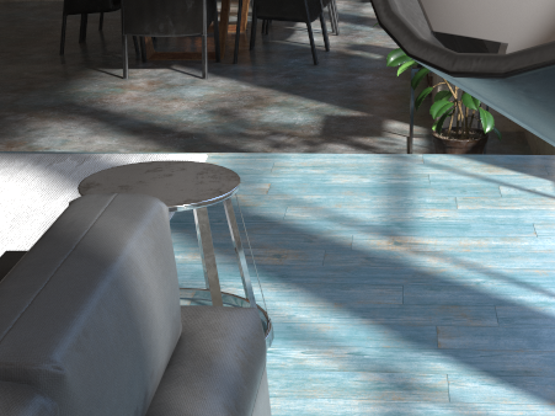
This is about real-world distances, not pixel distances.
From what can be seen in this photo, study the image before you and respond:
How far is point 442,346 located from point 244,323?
0.90 m

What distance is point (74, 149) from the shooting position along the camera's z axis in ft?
23.1

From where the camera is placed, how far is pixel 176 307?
217 cm

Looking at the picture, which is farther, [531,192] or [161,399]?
[531,192]

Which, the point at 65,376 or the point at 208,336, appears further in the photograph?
the point at 208,336

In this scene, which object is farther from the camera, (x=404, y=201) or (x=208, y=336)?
(x=404, y=201)

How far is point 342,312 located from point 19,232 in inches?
55.9

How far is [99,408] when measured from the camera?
5.37 ft

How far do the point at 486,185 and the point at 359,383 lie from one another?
1890 millimetres

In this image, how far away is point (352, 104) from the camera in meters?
8.09

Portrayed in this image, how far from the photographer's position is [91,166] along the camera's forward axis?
16.3 ft

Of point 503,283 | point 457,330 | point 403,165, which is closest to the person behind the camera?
point 457,330

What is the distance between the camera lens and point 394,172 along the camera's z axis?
4783mm

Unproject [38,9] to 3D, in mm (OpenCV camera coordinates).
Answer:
(-2799, -2313, 13108)

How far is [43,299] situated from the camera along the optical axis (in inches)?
67.8

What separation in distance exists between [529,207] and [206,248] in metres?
1.82

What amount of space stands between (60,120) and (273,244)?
4207 millimetres

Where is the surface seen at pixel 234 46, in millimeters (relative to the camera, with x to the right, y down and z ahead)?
(-405, -1513, 10486)

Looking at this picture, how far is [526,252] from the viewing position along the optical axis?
381 centimetres

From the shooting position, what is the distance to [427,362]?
9.88ft

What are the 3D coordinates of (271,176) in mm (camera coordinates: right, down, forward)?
(-26, -133, 4771)

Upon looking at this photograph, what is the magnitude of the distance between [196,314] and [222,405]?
37cm

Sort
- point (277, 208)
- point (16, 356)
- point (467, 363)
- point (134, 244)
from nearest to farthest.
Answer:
1. point (16, 356)
2. point (134, 244)
3. point (467, 363)
4. point (277, 208)
